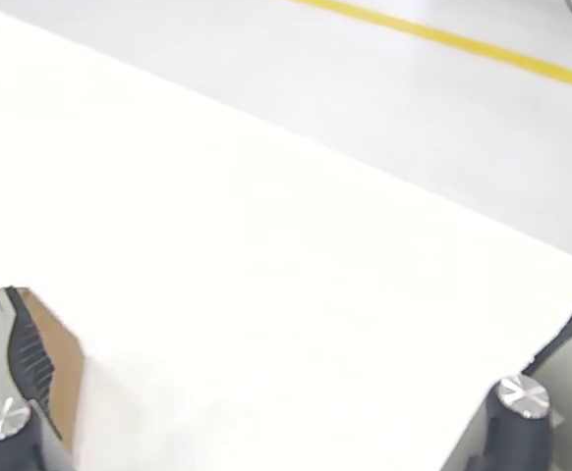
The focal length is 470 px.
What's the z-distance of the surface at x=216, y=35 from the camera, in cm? 175.8 centimeters
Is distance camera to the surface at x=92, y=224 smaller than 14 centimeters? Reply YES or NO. NO
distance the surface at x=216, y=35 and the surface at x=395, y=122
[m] 0.784 meters
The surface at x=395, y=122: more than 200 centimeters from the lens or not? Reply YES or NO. NO
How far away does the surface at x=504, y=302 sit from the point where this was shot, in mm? 311 millimeters
